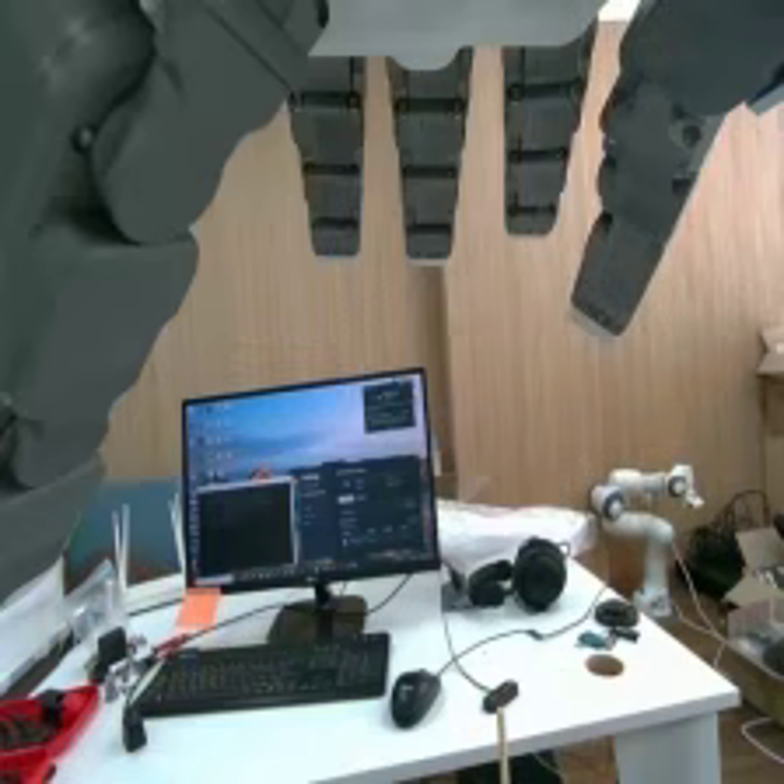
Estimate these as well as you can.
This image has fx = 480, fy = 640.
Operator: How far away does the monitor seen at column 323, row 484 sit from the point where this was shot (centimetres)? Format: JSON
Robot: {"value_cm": 102.2}
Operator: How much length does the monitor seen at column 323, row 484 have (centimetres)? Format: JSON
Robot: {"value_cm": 52.7}
